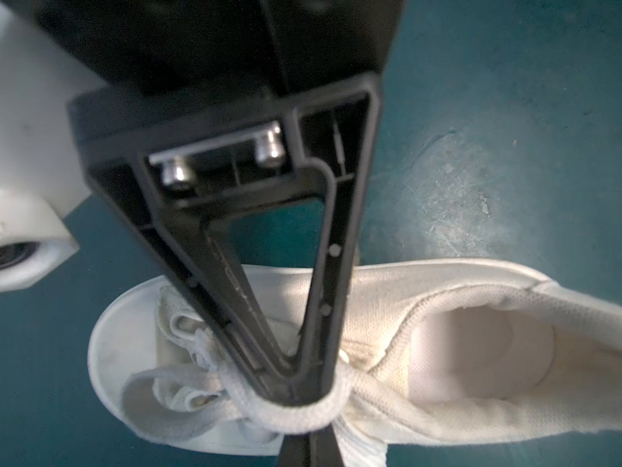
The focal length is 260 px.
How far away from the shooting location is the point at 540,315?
0.302 feet

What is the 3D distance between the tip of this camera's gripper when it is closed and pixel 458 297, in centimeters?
6.7

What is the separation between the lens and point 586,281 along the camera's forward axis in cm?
15.6

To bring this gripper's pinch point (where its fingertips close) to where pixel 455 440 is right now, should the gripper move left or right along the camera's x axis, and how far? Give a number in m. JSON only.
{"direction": "right", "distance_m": 0.056}

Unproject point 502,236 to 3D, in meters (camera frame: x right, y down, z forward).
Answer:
(0.120, 0.002, 0.165)

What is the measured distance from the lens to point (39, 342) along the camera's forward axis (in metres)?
0.184

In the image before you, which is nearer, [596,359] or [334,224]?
[334,224]

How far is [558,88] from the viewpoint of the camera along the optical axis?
175 millimetres

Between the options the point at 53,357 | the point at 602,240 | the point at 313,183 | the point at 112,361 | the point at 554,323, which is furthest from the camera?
the point at 53,357

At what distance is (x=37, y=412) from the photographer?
0.176m

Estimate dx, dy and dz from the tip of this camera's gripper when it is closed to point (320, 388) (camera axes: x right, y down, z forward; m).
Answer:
(0.004, -0.016, -0.020)

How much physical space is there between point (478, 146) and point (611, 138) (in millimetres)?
78

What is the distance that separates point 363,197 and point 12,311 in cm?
27.6

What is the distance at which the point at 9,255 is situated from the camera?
0.072m

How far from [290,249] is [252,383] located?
0.106m

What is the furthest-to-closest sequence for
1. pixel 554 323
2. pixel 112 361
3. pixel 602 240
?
pixel 602 240
pixel 112 361
pixel 554 323

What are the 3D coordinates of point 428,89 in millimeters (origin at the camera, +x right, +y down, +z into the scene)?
(79, -90, 184)

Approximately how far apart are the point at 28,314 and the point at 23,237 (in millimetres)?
187

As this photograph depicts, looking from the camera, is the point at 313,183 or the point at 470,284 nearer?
the point at 313,183

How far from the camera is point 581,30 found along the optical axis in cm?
17.9

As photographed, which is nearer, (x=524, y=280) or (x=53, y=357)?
(x=524, y=280)

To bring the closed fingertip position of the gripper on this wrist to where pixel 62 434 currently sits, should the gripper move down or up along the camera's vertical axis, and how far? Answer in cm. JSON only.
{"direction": "down", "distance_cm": 7.4}

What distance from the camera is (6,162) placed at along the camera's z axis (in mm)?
64

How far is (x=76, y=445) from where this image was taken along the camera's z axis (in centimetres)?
17.0

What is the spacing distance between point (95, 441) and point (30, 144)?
202 millimetres

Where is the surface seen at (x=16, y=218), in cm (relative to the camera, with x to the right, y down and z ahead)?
(-7.7, -0.4, 6.8)
